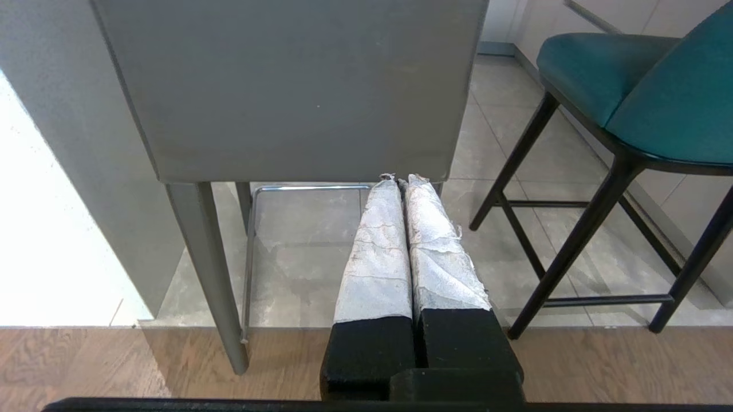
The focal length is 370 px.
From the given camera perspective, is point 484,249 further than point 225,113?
Yes

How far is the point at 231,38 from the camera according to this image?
1.156 ft

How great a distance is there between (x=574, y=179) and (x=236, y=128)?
52.72 inches

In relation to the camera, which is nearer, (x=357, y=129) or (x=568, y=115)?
(x=357, y=129)

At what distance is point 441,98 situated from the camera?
41.8 cm

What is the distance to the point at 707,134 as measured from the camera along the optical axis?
523 millimetres

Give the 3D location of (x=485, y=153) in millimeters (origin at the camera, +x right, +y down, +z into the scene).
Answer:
(467, -213, 1468)

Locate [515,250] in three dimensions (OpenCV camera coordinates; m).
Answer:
(0.442, 0.127, 1.114)

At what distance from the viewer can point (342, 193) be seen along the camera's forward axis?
3.999ft

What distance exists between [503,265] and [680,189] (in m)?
0.57

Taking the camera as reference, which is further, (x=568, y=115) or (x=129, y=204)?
(x=568, y=115)

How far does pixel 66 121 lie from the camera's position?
22.39 inches

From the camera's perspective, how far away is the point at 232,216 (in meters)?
1.12

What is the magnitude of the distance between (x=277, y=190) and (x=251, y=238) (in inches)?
8.21

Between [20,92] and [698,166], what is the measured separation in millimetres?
981

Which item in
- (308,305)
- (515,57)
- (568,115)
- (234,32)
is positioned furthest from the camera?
(515,57)

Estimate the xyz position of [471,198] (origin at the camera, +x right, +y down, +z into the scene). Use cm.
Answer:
(35.5, -3.3, 127.1)

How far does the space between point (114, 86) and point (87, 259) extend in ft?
1.10

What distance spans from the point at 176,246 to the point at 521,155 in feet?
3.00

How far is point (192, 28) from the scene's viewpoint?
34.4 cm

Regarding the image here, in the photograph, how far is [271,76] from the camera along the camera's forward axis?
38.1 cm

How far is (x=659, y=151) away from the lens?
56.3 centimetres

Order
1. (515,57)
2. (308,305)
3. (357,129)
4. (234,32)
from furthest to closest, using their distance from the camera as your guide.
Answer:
(515,57) > (308,305) > (357,129) > (234,32)
